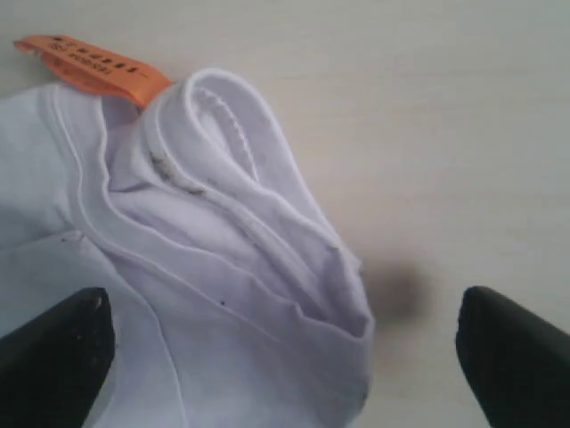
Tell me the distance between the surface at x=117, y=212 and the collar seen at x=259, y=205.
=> 2.1 in
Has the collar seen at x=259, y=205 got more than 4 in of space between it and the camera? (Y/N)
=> Y
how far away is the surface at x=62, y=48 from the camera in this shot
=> 5.6 in
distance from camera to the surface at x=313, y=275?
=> 5.5 in
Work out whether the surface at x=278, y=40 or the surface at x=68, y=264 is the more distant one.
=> The surface at x=68, y=264
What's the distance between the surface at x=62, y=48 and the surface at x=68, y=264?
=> 3.1 in
